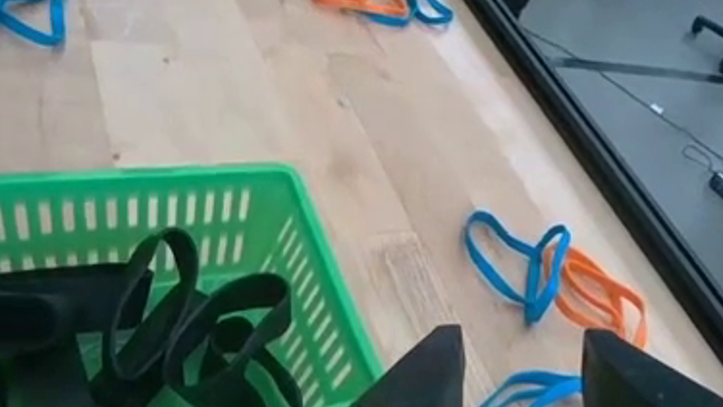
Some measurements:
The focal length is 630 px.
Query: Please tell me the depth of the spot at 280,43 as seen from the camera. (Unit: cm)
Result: Its depth is about 43.0 cm.
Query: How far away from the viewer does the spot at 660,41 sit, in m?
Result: It's about 2.875 m away.
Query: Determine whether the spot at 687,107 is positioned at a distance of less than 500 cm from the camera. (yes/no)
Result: Yes.
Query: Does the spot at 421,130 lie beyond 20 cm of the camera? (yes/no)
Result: Yes.
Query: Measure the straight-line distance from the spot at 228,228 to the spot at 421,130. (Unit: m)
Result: Approximately 0.176 m.
